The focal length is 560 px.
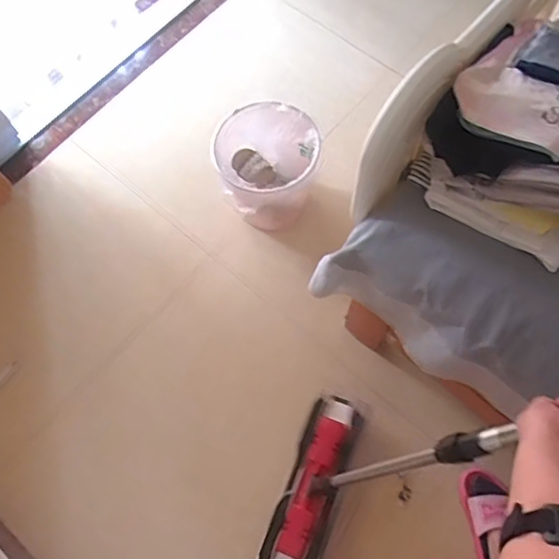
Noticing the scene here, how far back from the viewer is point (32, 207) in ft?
5.317

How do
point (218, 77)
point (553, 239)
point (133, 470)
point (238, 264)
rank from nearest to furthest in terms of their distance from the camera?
point (553, 239), point (133, 470), point (238, 264), point (218, 77)

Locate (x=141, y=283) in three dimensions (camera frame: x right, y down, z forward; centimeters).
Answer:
(-37.5, 1.1, 151.2)

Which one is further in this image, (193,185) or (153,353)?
(193,185)

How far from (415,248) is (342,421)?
1.720 feet

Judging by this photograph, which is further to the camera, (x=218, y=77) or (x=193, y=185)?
(x=218, y=77)

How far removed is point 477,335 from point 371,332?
49.3 centimetres

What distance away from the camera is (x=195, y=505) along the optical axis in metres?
1.325

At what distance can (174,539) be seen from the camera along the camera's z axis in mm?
1296

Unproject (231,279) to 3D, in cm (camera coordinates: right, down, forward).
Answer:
(-12.4, -0.1, 145.7)

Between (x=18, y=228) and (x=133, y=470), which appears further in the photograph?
(x=18, y=228)

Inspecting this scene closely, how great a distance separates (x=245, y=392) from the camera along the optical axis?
1397 mm

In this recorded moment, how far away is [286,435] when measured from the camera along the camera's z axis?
1.380 m

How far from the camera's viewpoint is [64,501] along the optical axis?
1305 mm

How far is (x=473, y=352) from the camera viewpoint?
92.1 cm

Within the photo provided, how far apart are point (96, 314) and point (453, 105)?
3.501ft

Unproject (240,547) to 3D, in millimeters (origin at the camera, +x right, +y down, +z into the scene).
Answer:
(-89, 619, 1289)

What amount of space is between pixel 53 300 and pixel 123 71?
0.730 meters

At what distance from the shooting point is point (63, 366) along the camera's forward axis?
4.733ft

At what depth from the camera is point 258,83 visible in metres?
1.749

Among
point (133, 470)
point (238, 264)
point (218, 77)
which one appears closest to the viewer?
point (133, 470)

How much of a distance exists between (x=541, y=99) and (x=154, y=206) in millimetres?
1066

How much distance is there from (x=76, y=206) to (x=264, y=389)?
0.750 meters
